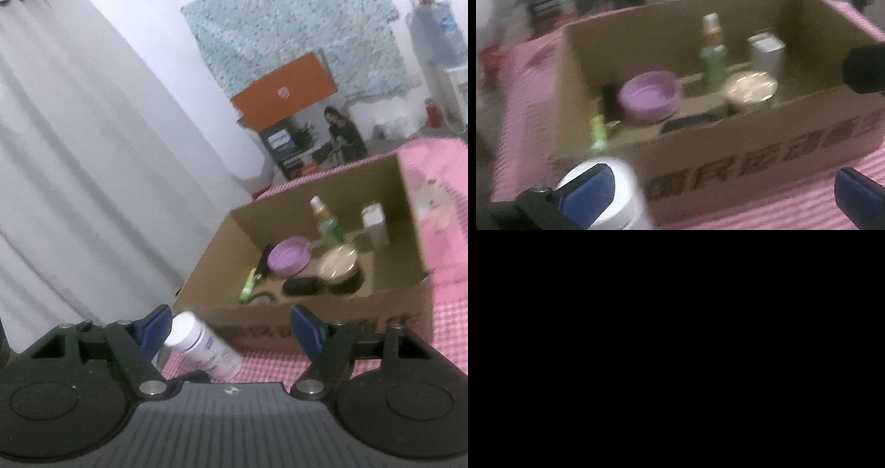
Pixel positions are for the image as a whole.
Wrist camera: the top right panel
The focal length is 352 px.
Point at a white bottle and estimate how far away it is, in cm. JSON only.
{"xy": [621, 214], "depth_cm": 18.2}
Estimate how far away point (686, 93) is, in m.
0.423
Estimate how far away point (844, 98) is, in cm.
26.1
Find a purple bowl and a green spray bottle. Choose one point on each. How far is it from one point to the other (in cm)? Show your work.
Purple bowl: at (652, 97), depth ~ 41.0 cm
Green spray bottle: at (712, 55), depth ~ 39.9 cm
Gap across the image ~ 8.7 cm
Depth gap = 41.0 - 39.9 = 1.1 cm
Total distance = sqrt(gap across the image**2 + depth gap**2) = sqrt(8.7**2 + 1.1**2) = 8.8 cm
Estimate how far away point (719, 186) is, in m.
0.274
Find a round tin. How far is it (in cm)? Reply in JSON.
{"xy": [751, 88], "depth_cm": 35.9}
